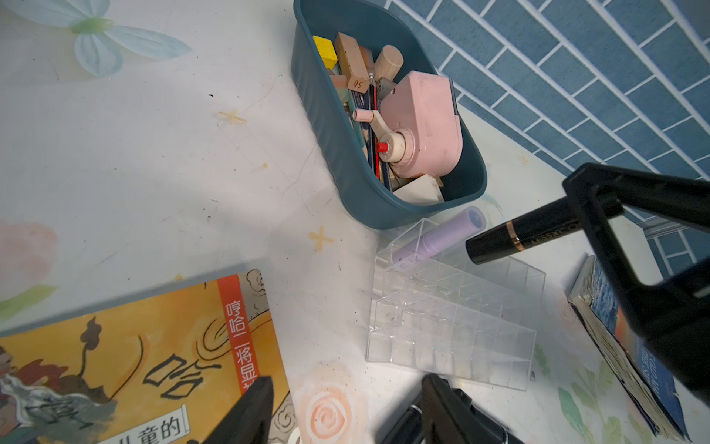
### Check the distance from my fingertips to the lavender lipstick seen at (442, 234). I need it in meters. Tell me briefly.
0.11 m in a straight line.

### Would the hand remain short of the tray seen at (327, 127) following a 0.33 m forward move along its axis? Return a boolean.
false

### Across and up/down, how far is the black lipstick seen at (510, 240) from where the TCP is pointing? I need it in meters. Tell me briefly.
Shift 0.08 m to the right and 0.03 m up.

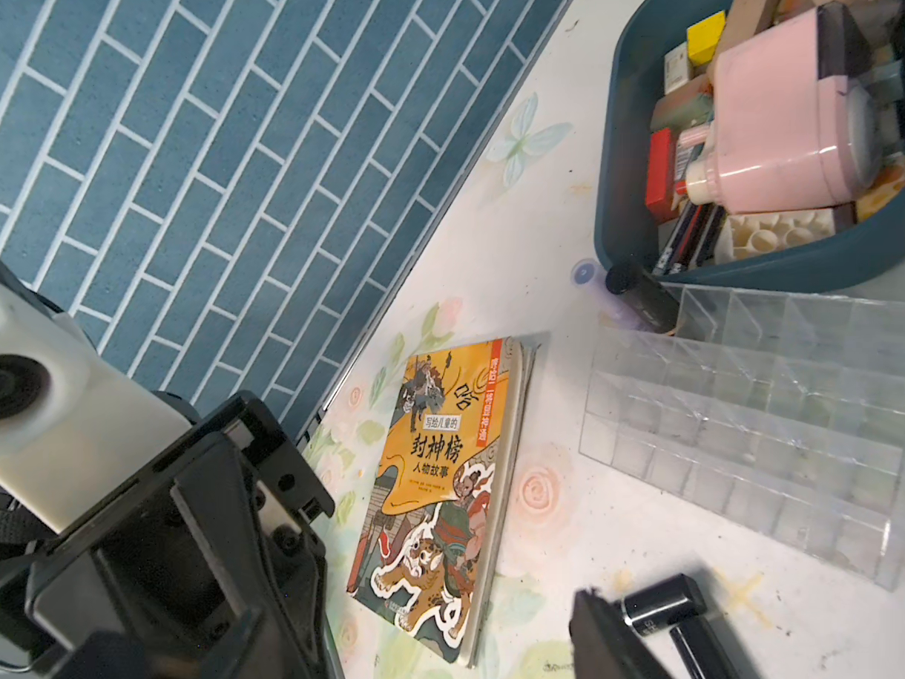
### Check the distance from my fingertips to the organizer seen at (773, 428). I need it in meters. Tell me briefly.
0.26 m in a straight line.

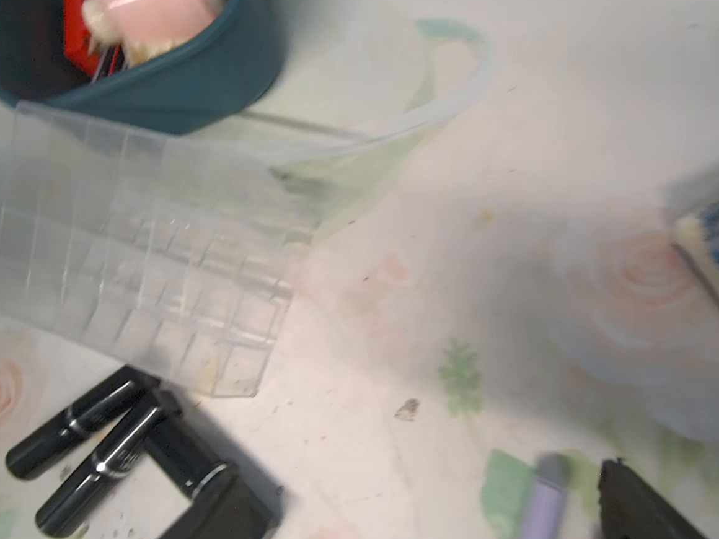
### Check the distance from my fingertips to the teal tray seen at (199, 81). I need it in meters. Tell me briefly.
0.24 m in a straight line.

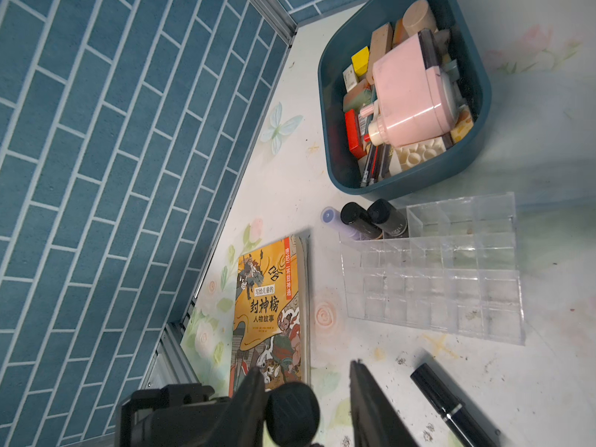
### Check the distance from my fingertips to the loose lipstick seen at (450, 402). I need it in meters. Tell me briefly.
0.19 m in a straight line.

